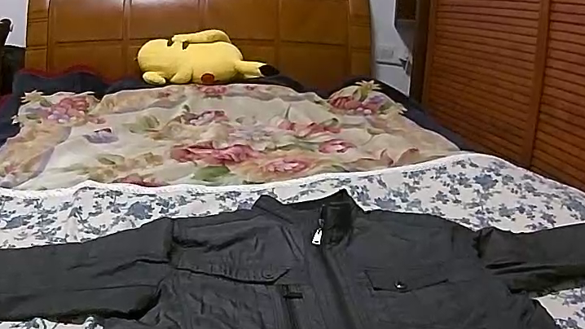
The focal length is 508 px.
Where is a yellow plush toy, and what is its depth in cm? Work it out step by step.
Pixel: (196, 57)
Endpoints: (137, 59), (242, 55)
Size in the image = sqrt((242 - 137)^2 + (59 - 55)^2) = 105 px
Actual size ≈ 37.6 cm
Depth = focal length * actual size / size in the image = 508 * 37.6 / 105 = 181.9 cm
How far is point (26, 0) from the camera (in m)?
1.82
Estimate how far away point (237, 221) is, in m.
0.74
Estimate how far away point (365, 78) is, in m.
1.80
